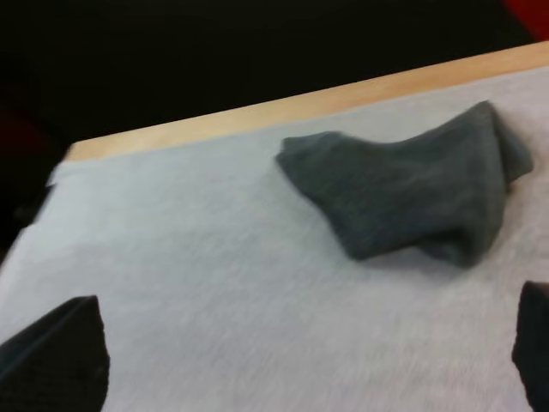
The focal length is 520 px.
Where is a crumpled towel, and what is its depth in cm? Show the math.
Location: (411, 192)
Edge pixels: (321, 212), (522, 175)
Apparent size = sqrt((522 - 321)^2 + (212 - 175)^2) = 204 px
Physical size ≈ 16.8 cm
Distance = focal length * physical size / apparent size = 520 * 16.8 / 204 = 42.8 cm
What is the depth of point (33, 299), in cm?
66.7
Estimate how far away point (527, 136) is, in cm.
42.8
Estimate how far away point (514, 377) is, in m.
0.340
